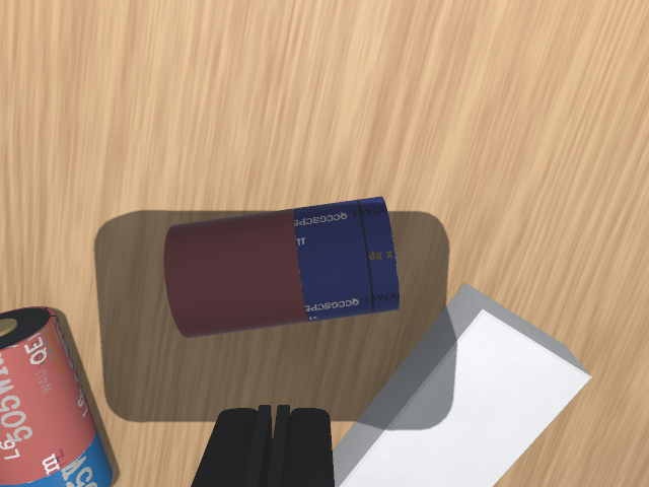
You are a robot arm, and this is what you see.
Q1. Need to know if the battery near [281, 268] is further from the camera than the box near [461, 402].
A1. no

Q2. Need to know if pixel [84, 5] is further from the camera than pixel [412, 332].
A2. no

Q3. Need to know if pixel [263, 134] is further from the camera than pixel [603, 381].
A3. no

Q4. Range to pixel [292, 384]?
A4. 20.2 centimetres

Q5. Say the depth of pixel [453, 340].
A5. 17.7 centimetres

